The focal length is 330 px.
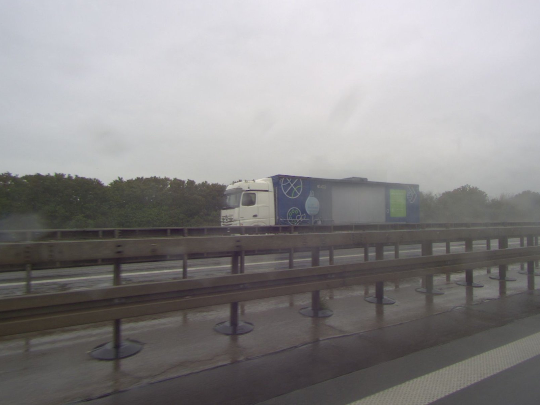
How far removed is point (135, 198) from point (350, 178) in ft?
55.8

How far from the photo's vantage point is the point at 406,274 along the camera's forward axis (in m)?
5.14

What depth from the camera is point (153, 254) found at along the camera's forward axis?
3.53 m

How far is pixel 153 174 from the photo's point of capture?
27.6m

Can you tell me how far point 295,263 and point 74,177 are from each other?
24631 mm

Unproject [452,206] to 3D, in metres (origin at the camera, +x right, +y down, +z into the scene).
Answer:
(26.66, 0.54, 48.42)

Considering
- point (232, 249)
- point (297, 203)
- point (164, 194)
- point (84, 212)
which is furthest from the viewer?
point (164, 194)

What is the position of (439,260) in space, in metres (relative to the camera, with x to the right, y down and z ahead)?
(2.92, 0.96, 5.72)

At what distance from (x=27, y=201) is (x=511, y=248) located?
93.0ft

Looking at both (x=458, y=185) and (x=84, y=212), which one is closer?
(x=84, y=212)

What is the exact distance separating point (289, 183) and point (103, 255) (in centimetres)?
1786

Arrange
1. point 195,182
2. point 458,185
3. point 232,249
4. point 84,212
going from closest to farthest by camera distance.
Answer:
1. point 232,249
2. point 84,212
3. point 195,182
4. point 458,185

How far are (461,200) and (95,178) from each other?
50.7m

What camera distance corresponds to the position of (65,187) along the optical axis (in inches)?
917

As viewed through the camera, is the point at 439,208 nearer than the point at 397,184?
No

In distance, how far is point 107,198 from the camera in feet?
83.7

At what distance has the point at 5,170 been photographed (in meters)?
23.3

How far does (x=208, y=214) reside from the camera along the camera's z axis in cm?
2839

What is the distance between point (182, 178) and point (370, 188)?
16.1 metres

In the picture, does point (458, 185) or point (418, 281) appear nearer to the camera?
point (418, 281)

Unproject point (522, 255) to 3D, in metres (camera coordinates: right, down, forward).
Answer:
(5.45, 1.11, 7.14)

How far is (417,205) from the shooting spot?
27280 mm

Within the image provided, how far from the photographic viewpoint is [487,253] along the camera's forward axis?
22.1 feet
